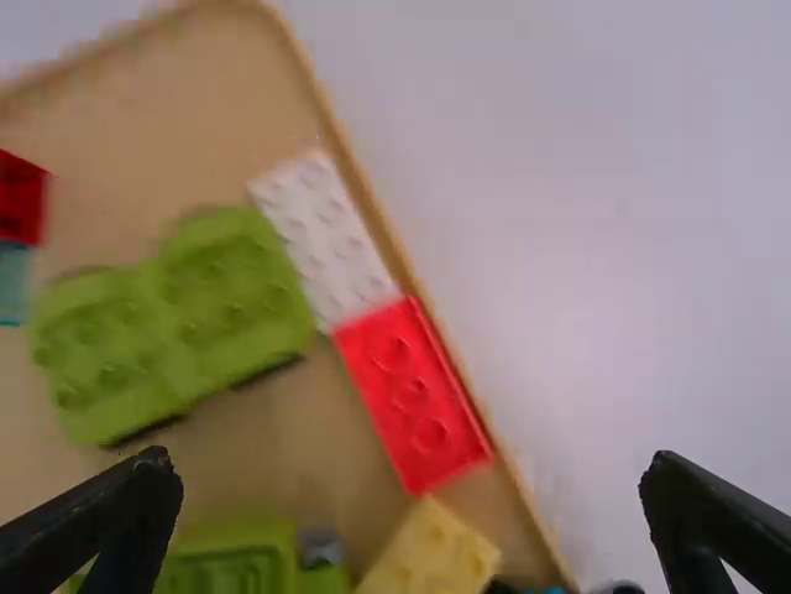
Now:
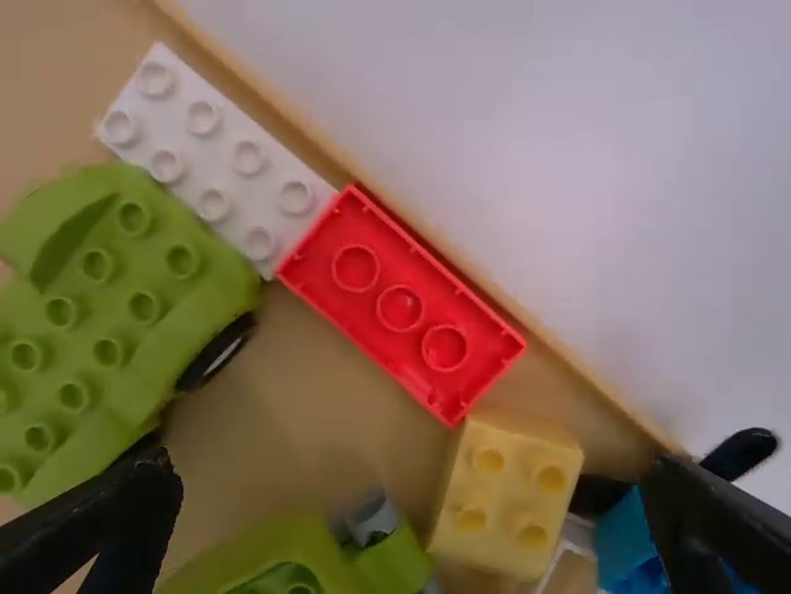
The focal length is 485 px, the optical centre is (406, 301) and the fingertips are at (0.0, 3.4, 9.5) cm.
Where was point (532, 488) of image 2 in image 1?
[456, 566]
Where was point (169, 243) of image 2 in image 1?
[270, 280]
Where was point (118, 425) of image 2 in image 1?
[166, 395]
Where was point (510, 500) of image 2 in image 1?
[436, 571]
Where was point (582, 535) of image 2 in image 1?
out of view
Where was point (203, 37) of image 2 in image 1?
[356, 163]
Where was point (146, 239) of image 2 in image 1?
[255, 270]
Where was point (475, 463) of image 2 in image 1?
[419, 532]
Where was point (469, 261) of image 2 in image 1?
[472, 381]
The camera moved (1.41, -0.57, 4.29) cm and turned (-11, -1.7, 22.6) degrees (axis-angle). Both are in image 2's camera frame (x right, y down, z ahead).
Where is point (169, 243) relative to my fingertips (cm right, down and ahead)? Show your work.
In image 1: (270, 280)
Lens distortion: small
With the camera's turn undone = (270, 280) rotated by (11, 1.7, -22.6) degrees = (267, 240)
Parallax in x = 267 − 169 = 98 px
Pixels from centre = 267 − 406 = -139 px
Depth = (focal length × move right − pixels from centre × move ahead) / parallax = (485 × 1.41 − (-139) × 4.29) / 98 = (683.85 − (-596.31)) / 98 = 1280.16 / 98 = 13.1 cm
Right of the camera = (x − centre x) × depth / focal length = (169 − 406) × 13.1 / 485 = -6.4 cm
Down from the camera = (y − centre y) × depth / focal length = (243 − 301) × 13.1 / 485 = -1.6 cm
From the fingertips = (right, down, depth) − fingertips = (-6.4, -1.6, 13.1) − (0.0, 3.4, 9.5) = (-6.4, -5.0, 3.6) cm
Between the fingers? no
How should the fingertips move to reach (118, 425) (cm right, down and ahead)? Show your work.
In image 1: (166, 395)
Lens distortion: small
With the camera's turn undone = (166, 395) rotated by (11, 1.7, -22.6) degrees = (225, 380)
Parallax in x = 225 − 118 = 107 px
Pixels from centre = 225 − 406 = -181 px
Depth = (focal length × move right − pixels from centre × move ahead) / parallax = (485 × 1.41 − (-181) × 4.29) / 107 = (683.85 − (-776.49)) / 107 = 1460.34 / 107 = 13.6 cm
Right of the camera = (x − centre x) × depth / focal length = (118 − 406) × 13.6 / 485 = -8.1 cm
Down from the camera = (y − centre y) × depth / focal length = (425 − 301) × 13.6 / 485 = 3.5 cm
From the fingertips = (right, down, depth) − fingertips = (-8.1, 3.5, 13.6) − (0.0, 3.4, 9.5) = (-8.1, 0.1, 4.1) cm
Between the fingers? no
